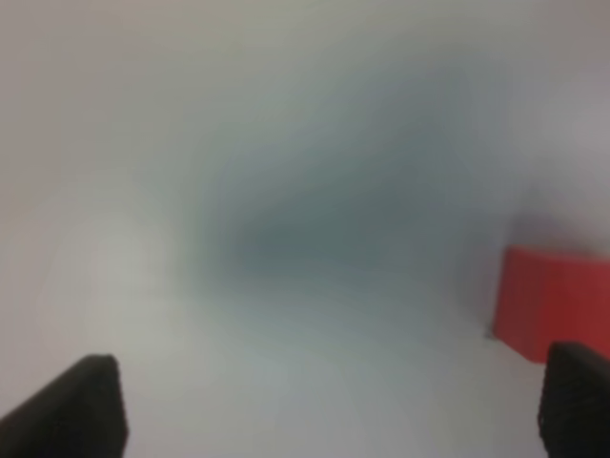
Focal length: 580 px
Question: what is distance of the point at (68, 89) to the camera
(Unit: cm) Tell me briefly.
Answer: 23 centimeters or so.

Question: Where along the depth axis is the point at (207, 218), counting from the camera, in cm? Tell me briefly.
Answer: The depth is 23 centimeters.

Question: depth from camera for the point at (578, 108)
(Unit: cm) Tell me briefly.
Answer: 24 centimeters, roughly.

